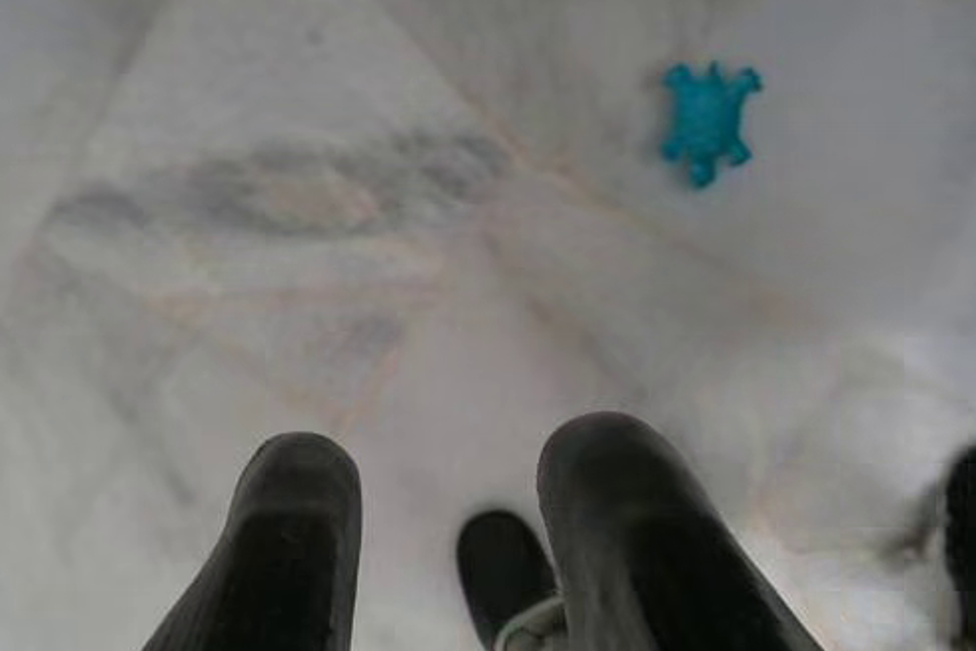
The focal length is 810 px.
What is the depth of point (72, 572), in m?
0.68
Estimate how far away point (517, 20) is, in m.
0.62
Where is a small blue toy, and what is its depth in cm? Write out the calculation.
Position in the image: (705, 102)
Endpoints: (709, 183), (713, 63)
Apparent size = √((713 - 709)² + (183 - 63)²) = 120 px
True size ≈ 8.8 cm
Depth = focal length · true size / apparent size = 810 · 8.8 / 120 = 59.4 cm
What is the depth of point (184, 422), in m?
0.66
